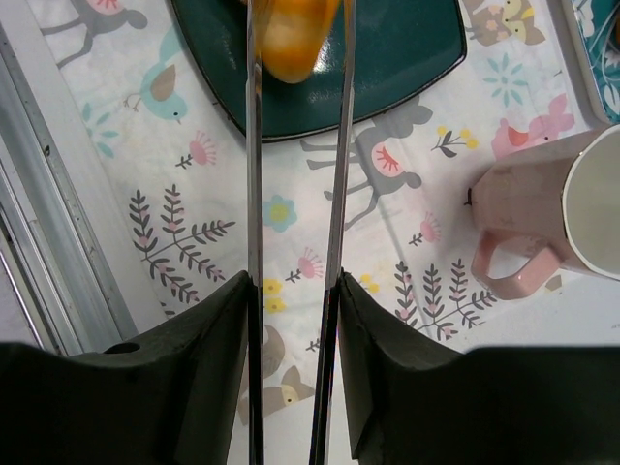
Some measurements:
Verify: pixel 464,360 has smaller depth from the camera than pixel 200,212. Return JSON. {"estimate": true}
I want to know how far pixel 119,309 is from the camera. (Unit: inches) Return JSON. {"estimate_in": 10.7}
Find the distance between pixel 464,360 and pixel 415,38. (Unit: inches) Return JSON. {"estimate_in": 10.8}
